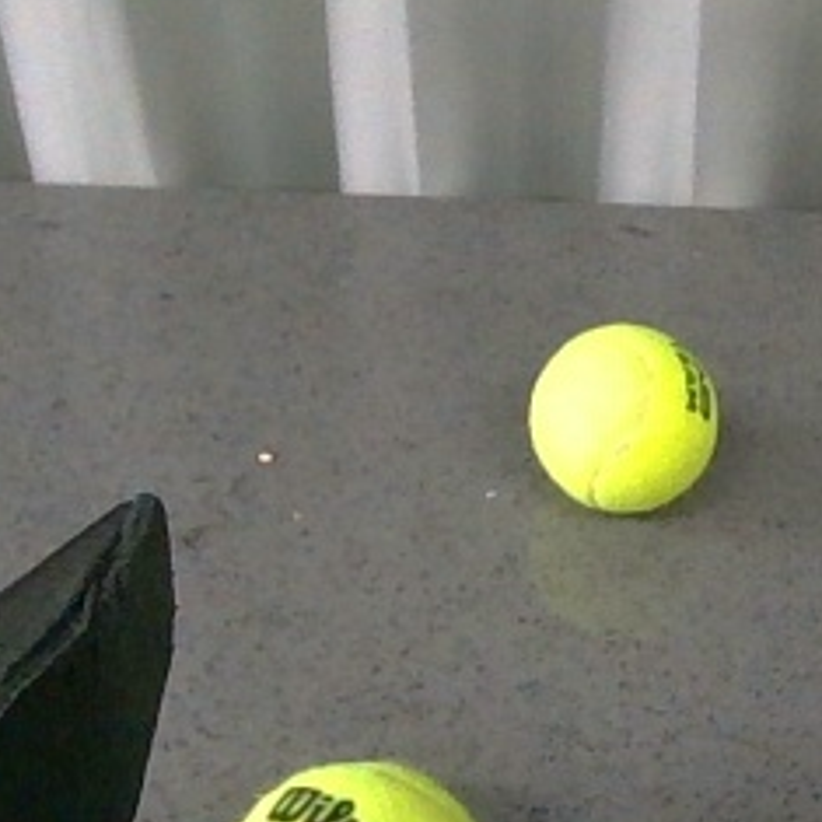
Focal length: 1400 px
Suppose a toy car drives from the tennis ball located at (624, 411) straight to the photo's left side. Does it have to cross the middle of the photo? Yes
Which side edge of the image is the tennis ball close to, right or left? Right
